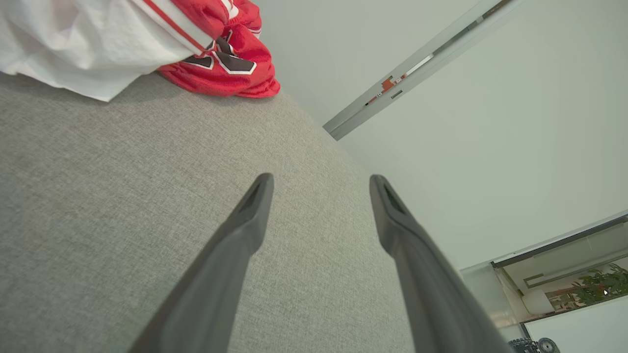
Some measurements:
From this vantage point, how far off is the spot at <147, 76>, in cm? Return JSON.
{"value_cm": 20.5}
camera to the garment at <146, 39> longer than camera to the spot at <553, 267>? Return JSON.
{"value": false}
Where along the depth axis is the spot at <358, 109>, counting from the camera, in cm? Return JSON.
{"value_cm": 73.7}
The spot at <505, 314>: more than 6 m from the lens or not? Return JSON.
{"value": false}
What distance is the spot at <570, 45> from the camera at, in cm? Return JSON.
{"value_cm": 58.2}
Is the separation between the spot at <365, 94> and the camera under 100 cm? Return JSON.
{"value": true}
